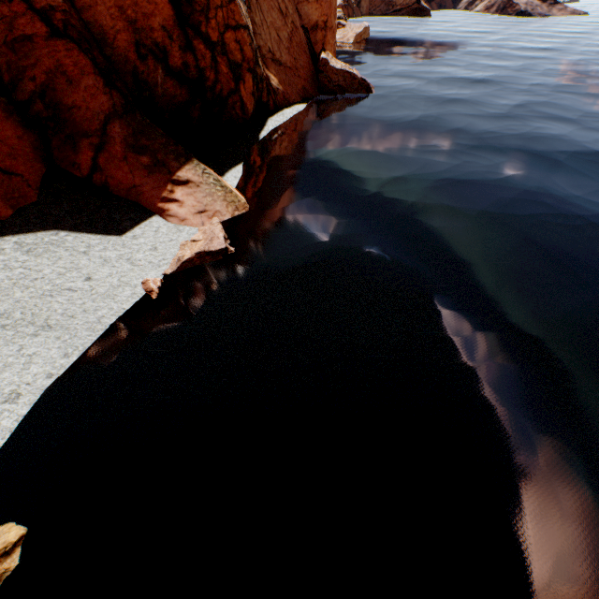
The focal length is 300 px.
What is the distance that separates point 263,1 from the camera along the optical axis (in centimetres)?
2202

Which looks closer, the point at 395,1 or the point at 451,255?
the point at 451,255

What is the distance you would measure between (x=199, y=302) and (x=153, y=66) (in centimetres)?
1390

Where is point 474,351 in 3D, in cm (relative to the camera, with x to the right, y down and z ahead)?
(504, 149, 861)

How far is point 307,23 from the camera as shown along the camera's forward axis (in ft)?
99.1

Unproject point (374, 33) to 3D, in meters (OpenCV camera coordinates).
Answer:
(14.43, -51.01, 57.38)

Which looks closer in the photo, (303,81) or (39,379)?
(39,379)

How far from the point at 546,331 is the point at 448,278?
3198 mm

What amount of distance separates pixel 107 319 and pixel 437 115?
1043 inches

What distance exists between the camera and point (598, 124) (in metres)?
22.3

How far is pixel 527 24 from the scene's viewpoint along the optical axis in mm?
70312

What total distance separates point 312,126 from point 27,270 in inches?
750

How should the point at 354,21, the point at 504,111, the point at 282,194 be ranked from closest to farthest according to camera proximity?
the point at 282,194 → the point at 504,111 → the point at 354,21

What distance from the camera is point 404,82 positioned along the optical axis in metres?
30.5

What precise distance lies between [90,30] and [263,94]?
37.2 ft

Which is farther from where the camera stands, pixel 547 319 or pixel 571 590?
pixel 547 319

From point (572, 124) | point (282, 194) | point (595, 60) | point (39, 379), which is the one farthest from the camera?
point (595, 60)

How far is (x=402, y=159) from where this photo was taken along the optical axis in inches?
694

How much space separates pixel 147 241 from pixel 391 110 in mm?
22489

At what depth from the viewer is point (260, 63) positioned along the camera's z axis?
20.5m

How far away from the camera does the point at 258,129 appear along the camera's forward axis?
20422mm

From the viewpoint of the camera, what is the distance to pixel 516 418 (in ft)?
24.0

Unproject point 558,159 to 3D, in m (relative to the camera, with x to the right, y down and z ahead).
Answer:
(15.40, -8.33, 17.83)
